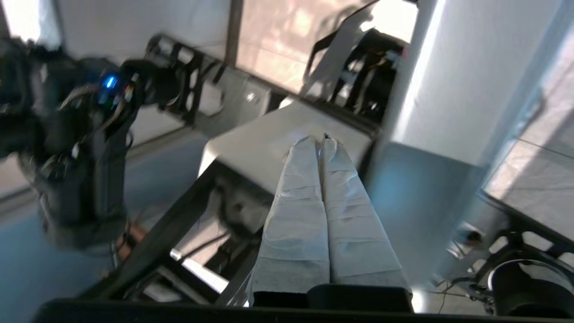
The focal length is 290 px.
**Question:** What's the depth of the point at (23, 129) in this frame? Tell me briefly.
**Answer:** Looks like 0.353 meters.

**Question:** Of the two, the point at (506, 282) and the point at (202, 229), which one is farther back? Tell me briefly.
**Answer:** It would be the point at (506, 282).

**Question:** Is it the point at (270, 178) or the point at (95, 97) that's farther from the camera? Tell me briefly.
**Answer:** The point at (95, 97), I'd say.

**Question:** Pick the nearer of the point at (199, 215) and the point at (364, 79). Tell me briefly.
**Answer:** It's the point at (199, 215).

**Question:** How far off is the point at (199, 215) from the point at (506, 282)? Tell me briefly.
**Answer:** They're about 0.380 meters apart.

